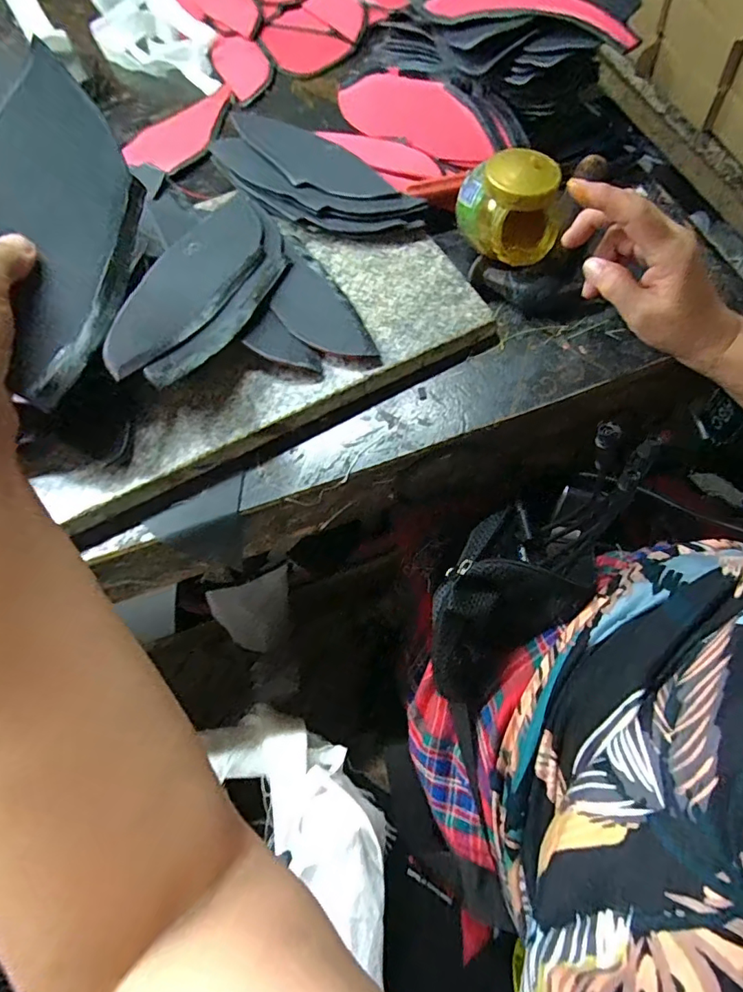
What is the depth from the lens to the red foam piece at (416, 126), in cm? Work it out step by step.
Edges: (337, 96), (495, 150)
True span parallel to the image plane ≈ 17.0 cm
Span in the image = sqrt((495 - 337)^2 + (150 - 96)^2) = 167 px
Focal length ≈ 480 px
Depth = focal length * true span / span in the image = 480 * 17.0 / 167 = 48.9 cm
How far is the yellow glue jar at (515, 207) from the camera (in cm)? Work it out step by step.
Edges: (509, 148), (508, 267)
True span parallel to the image plane ≈ 9.2 cm
Span in the image = sqrt((509 - 508)^2 + (267 - 148)^2) = 119 px
Depth = focal length * true span / span in the image = 480 * 9.2 / 119 = 37.1 cm
